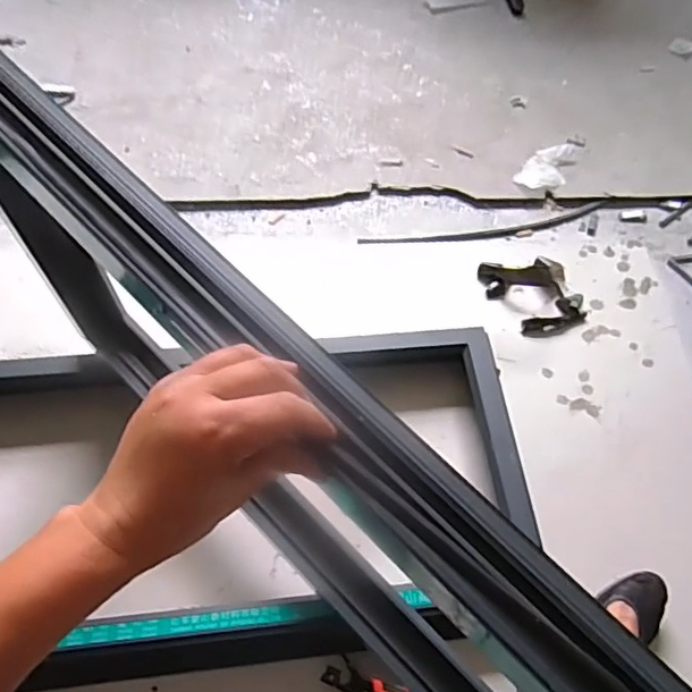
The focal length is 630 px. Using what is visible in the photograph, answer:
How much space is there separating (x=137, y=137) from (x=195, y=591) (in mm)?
916

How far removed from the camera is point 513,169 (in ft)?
4.356

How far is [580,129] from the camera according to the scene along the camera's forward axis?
1431mm

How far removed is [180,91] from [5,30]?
1.446 feet

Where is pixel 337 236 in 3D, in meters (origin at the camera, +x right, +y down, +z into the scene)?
(-0.014, -0.197, 1.224)

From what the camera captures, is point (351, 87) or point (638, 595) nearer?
point (638, 595)

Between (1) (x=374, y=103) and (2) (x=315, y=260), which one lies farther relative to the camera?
(1) (x=374, y=103)

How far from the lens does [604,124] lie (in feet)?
4.760

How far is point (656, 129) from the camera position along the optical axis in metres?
1.451

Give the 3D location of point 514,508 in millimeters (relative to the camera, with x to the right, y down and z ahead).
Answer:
(238, 231, 863)

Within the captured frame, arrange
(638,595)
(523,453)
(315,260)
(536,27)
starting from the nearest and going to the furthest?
1. (638,595)
2. (523,453)
3. (315,260)
4. (536,27)

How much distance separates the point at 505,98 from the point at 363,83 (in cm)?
31.1

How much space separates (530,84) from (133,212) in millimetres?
1275

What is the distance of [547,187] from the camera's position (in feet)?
4.294

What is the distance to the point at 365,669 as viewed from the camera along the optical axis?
74.1 cm

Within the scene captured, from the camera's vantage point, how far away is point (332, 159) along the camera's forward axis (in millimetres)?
1316

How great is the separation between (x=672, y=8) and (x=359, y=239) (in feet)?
3.715

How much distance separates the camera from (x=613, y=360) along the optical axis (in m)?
1.080

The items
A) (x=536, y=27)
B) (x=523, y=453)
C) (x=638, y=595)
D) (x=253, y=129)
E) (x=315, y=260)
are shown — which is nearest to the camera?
(x=638, y=595)

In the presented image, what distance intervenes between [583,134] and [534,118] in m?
0.109

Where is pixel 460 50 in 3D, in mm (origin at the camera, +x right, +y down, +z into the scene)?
(264, -665, 1565)

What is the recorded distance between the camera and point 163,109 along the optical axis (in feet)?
4.566

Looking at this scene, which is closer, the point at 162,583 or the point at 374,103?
the point at 162,583
